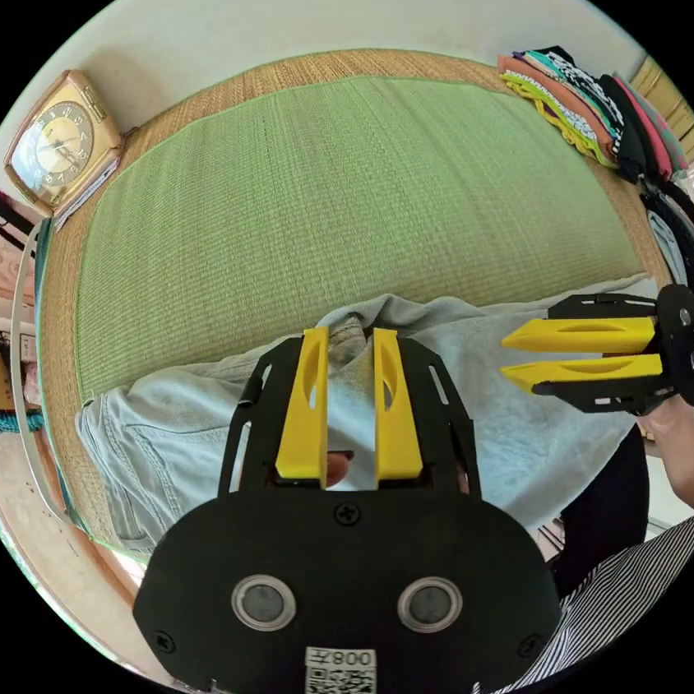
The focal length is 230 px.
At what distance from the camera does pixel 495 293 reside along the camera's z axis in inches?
10.55

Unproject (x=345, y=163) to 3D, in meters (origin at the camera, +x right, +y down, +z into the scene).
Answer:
(-0.002, -0.282, 0.288)

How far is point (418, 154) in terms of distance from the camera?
285 millimetres

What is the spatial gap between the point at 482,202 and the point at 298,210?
0.919ft

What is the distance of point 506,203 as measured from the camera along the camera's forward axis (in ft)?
0.910

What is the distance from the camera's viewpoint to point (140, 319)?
0.945ft

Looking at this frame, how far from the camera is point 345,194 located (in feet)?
0.935

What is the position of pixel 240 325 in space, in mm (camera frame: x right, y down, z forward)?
(-138, -28, 279)

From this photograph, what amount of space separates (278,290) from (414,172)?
27.4cm

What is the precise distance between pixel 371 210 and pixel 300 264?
12.4 cm

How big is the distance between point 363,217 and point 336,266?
81 millimetres

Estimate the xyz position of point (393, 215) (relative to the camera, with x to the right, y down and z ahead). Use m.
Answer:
(0.064, -0.179, 0.282)

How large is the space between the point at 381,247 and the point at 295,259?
0.113 metres

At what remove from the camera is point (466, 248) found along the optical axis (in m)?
0.274

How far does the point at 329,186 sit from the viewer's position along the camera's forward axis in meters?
0.286

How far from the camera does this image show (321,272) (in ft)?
0.919

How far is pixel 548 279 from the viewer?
0.873ft

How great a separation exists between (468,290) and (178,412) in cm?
37.7
